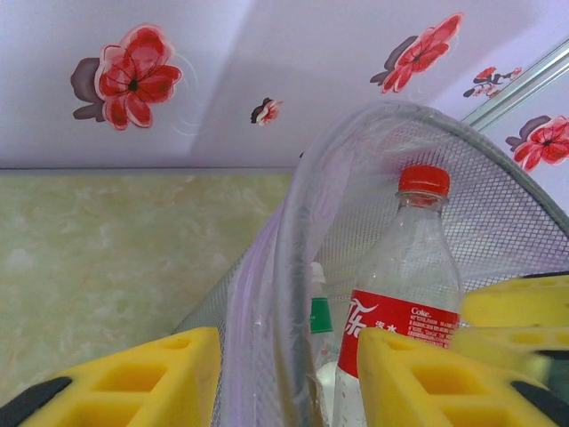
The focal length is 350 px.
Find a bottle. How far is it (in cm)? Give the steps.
Pixel: (407, 293)
Edge pixels: (353, 289), (458, 312)
Size in the image = √((458 - 353)² + (312 - 289)²) = 107 px
Real size ≈ 5.7 cm
Depth = focal length × real size / size in the image = 350 × 5.7 / 107 = 18.6 cm
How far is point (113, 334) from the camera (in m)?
0.309
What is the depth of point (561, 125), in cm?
56.6
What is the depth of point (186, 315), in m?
0.351
